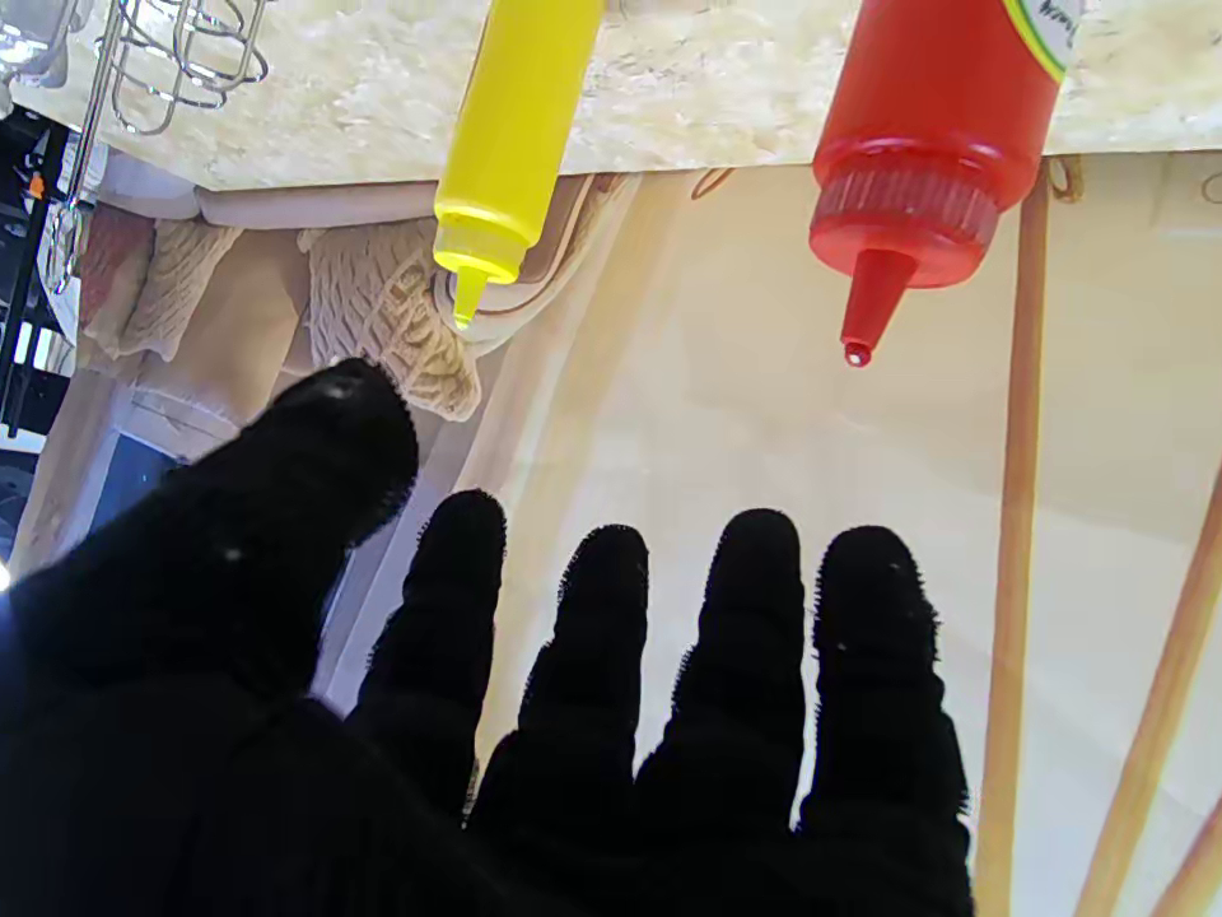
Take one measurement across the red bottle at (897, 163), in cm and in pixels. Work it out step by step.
Physical span ~ 4.5 cm
Opposite edges: (819, 141), (1022, 199)
Span in pixels = sqrt((1022 - 819)**2 + (199 - 141)**2) = 211 px
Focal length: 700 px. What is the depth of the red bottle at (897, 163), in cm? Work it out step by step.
Depth = focal length * physical span / span in pixels = 700 * 4.5 / 211 = 14.9 cm
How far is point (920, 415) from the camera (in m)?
0.36
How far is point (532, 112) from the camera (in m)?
0.28
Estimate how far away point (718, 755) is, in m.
0.10
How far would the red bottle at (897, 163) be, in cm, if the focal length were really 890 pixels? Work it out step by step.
Depth = focal length * physical span / span in pixels = 890 * 4.5 / 211 = 19.0 cm
